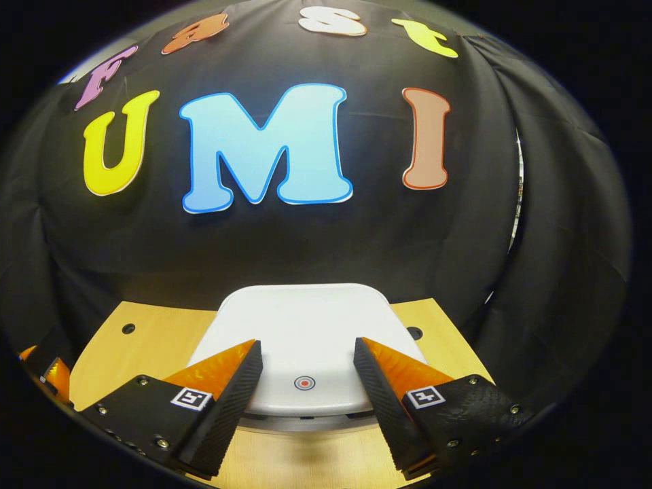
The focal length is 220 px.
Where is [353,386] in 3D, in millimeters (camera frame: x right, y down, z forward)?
(21, 108, 118)

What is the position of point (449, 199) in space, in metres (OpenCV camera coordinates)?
(0.338, -0.140, 0.514)

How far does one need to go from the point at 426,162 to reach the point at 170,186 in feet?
1.92

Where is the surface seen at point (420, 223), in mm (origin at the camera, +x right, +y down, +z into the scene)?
(243, -64, 525)

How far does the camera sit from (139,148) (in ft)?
1.02

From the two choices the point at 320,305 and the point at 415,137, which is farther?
the point at 415,137

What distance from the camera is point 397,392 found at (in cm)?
7.3

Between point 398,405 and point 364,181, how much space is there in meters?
0.44

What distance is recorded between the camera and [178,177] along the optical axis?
36.8 cm

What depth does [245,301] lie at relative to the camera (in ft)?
0.76

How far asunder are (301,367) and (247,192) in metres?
0.36

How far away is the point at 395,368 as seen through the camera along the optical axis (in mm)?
97

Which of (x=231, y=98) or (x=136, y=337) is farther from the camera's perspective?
(x=136, y=337)

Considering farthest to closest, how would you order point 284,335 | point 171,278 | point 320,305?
1. point 171,278
2. point 320,305
3. point 284,335

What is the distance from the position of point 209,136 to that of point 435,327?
2.512ft

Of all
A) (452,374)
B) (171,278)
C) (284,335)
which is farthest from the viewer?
(171,278)

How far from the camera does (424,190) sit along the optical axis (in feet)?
1.58

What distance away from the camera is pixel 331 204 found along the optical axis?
0.44m

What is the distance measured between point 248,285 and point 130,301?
0.50 m

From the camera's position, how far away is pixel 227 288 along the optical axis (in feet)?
1.68

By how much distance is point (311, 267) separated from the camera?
51.2 cm

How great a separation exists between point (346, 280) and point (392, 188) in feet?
0.92

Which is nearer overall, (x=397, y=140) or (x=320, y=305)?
(x=320, y=305)
